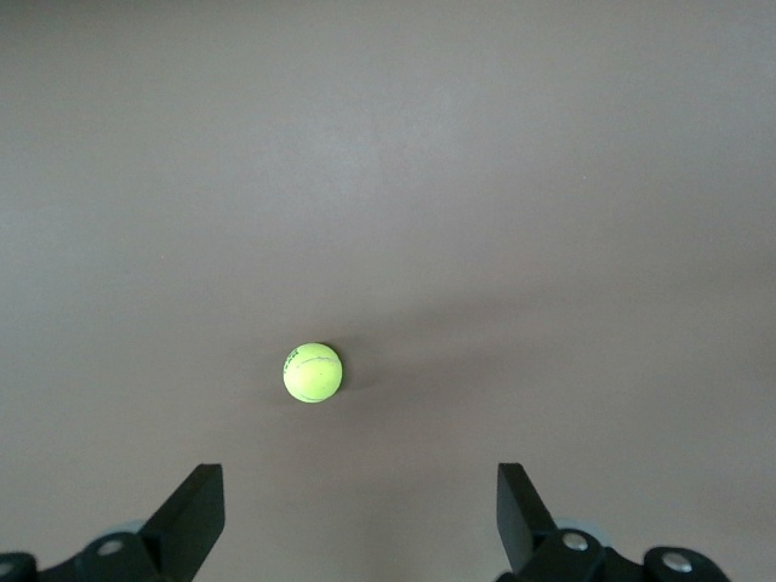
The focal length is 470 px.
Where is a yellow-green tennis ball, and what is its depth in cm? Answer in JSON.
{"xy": [313, 366], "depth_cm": 50.6}
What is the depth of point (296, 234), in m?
0.540
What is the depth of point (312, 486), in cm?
59.9
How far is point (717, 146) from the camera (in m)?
0.523
